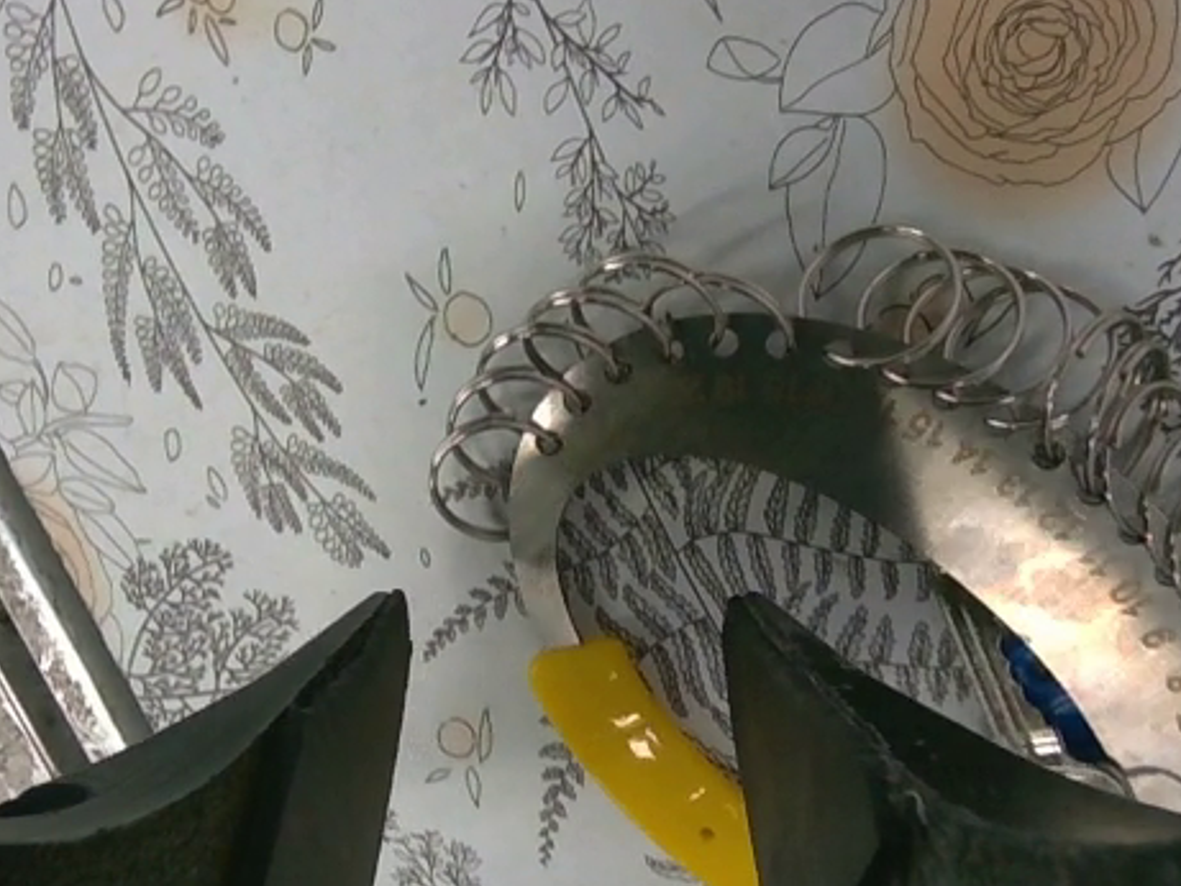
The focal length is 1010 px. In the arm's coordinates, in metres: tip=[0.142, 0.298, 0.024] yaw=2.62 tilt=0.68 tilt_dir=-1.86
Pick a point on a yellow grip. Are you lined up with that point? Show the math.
Yellow grip: pixel (590, 687)
Spot straight below the gripper: (589, 576)
Offset right in the image ~ 0.001 m
Offset up in the image ~ -0.018 m
Image right, in the arm's axes = (cos(yaw), sin(yaw)) = (cos(2.62), sin(2.62)) = (-0.867, 0.498)
Image up, in the arm's axes = (-sin(yaw), cos(yaw)) = (-0.498, -0.867)
Move = offset right * image right + offset up * image up = 0.001 * (-0.867, 0.498) + (-0.018) * (-0.498, -0.867) = (0.008, 0.016) m
Target = tip + move = (0.142, 0.298) + (0.008, 0.016) = (0.150, 0.314) m
Length of the move = sqrt(0.008**2 + 0.016**2) = 0.018 m
Lined up (within 0.02 m)? 0.018 < 0.02, so yes
